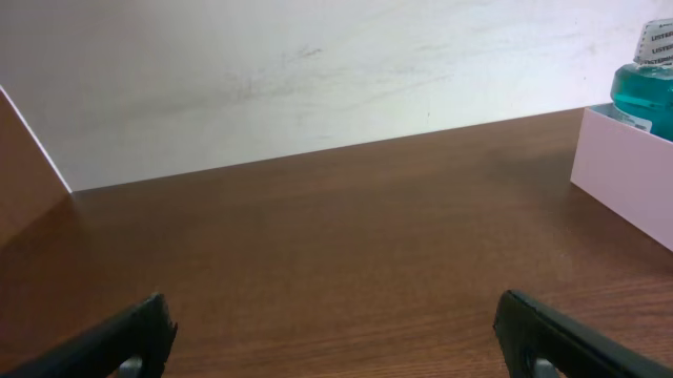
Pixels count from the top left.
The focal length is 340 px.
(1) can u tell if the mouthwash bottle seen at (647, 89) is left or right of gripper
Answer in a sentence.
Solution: I'd say right.
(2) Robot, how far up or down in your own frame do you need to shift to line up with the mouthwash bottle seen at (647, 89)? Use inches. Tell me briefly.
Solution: Just 0.7 inches up.
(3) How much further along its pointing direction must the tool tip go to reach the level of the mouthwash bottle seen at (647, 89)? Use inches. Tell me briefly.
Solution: About 9.8 inches along the axis.
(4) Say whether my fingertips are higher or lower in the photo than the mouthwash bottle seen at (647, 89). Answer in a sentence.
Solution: The fingertips are lower in the photo.
